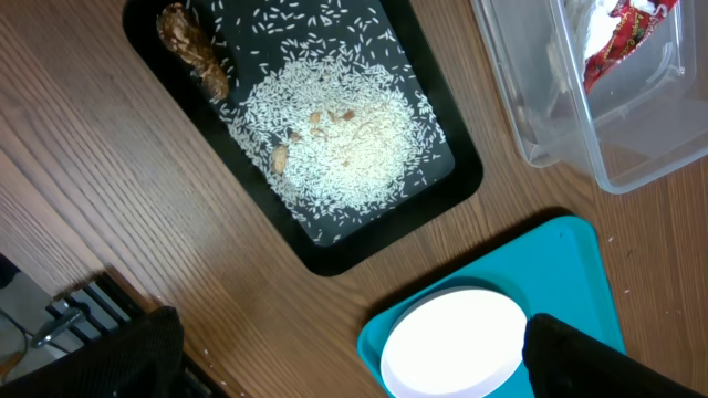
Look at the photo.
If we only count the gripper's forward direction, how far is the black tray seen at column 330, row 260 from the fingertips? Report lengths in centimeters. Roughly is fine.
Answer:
Along the tool axis, the black tray seen at column 330, row 260 sits beyond the tool tip by 23 centimeters.
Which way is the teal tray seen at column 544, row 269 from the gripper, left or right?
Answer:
The teal tray seen at column 544, row 269 is positioned to the gripper's right.
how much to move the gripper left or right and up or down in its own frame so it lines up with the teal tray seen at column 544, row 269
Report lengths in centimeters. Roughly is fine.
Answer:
Aligning the claw with the teal tray seen at column 544, row 269 in the end effector's frame takes 23 centimeters right and 19 centimeters down.
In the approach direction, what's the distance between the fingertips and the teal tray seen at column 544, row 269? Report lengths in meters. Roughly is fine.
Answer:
The fingertips would come level with the teal tray seen at column 544, row 269 after a forward move of 0.28 meters.
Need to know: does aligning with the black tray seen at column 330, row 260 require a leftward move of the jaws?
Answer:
Yes.
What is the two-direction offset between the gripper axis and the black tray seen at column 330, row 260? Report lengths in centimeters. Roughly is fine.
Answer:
To line the gripper up with the black tray seen at column 330, row 260 in its own frame, it should move 3 centimeters left and 14 centimeters down.
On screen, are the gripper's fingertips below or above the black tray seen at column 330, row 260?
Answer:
In the picture, the gripper's fingertips are below the black tray seen at column 330, row 260.
